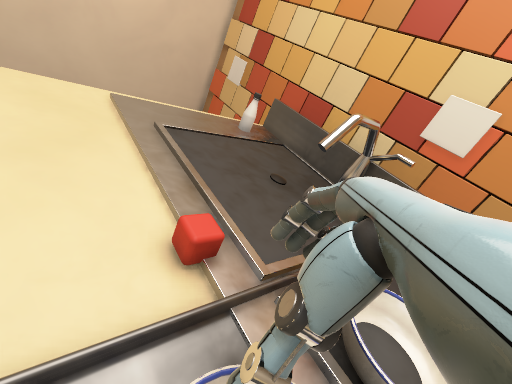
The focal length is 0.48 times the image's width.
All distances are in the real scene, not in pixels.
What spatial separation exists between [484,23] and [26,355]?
0.989 m

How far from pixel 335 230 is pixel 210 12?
1551 mm

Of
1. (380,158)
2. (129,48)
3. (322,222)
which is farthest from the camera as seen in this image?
(129,48)

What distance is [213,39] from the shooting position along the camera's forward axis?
4.593 ft

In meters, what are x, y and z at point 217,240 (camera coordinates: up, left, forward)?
(-0.061, 0.049, 0.321)

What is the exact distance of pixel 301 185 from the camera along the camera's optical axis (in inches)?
25.93

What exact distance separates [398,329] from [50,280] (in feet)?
1.377

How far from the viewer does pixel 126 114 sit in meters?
0.593

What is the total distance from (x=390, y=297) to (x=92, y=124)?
2.015 ft

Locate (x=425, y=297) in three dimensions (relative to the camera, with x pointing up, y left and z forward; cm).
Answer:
(-2.5, -4.1, 6.1)

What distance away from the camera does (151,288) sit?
0.280 m

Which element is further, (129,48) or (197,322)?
(129,48)

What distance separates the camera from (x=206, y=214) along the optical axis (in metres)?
0.345

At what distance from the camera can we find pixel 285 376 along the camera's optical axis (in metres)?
0.116

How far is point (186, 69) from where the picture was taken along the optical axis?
141.8 cm

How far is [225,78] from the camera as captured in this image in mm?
1398

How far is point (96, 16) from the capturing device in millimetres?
1081

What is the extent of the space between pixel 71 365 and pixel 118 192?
24.8cm

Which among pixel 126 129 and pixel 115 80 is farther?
pixel 115 80

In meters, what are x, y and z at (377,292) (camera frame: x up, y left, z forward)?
(-0.039, -0.047, 0.099)

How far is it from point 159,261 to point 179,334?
96 mm

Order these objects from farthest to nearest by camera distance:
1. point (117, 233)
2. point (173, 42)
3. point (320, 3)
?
1. point (173, 42)
2. point (320, 3)
3. point (117, 233)

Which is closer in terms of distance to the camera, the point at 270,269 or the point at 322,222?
the point at 322,222
